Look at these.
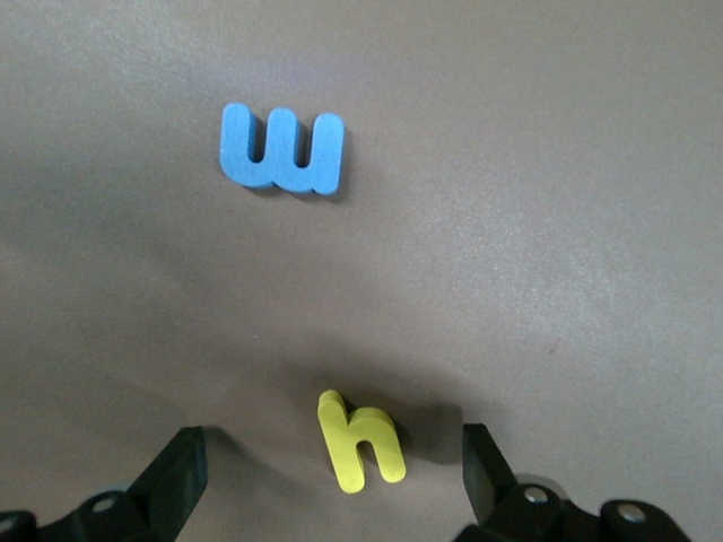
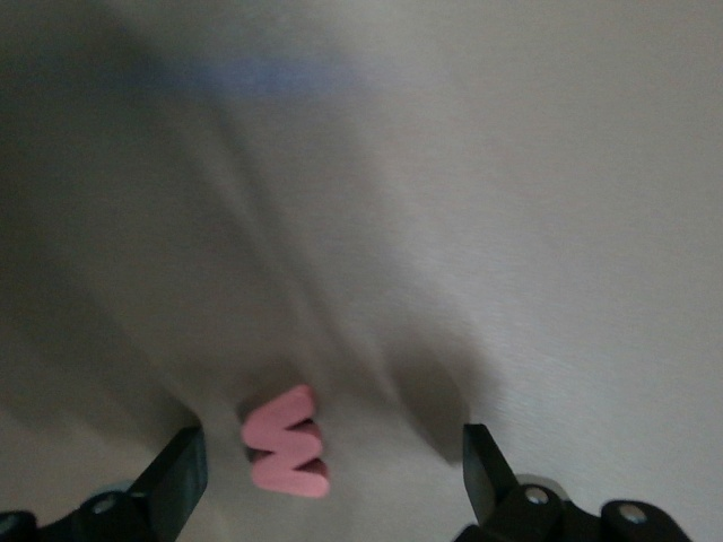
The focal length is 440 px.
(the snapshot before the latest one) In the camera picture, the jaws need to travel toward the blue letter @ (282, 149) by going up.
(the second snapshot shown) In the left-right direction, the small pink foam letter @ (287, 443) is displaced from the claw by 1.4 cm left.
